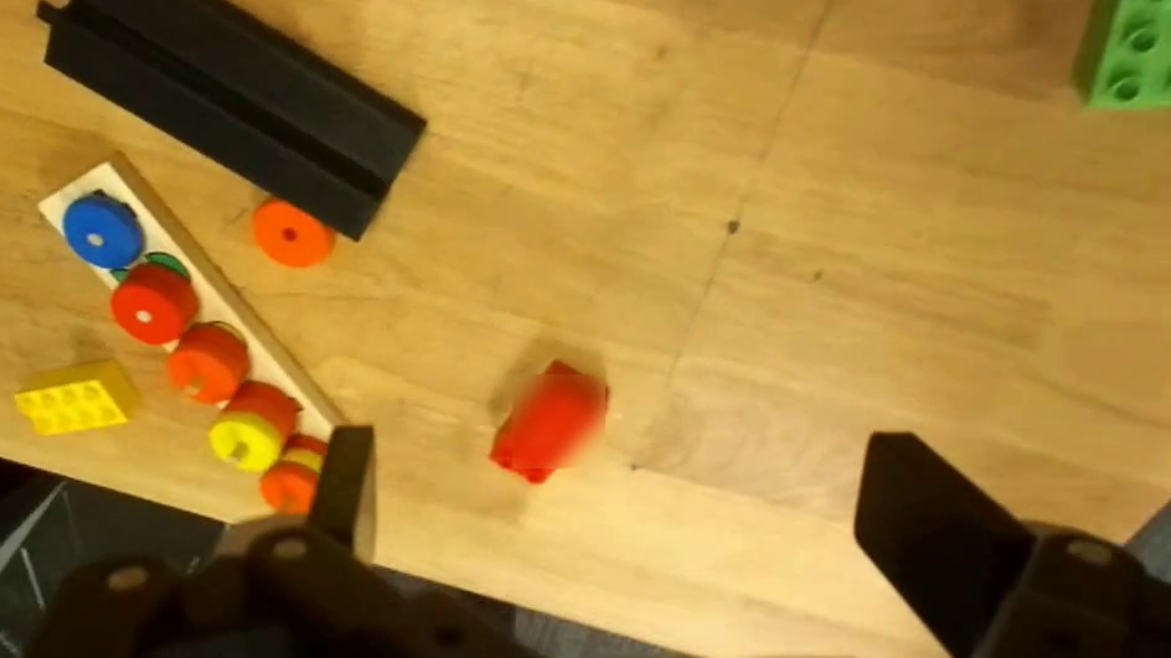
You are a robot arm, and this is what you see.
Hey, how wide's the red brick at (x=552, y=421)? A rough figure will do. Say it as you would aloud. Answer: four centimetres
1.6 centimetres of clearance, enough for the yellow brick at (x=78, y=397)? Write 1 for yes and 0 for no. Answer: 0
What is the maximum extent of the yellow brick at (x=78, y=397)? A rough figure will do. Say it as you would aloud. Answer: seven centimetres
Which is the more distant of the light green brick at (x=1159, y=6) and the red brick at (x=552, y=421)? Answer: the red brick
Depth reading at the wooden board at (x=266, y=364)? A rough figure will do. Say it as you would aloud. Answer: forty-seven centimetres
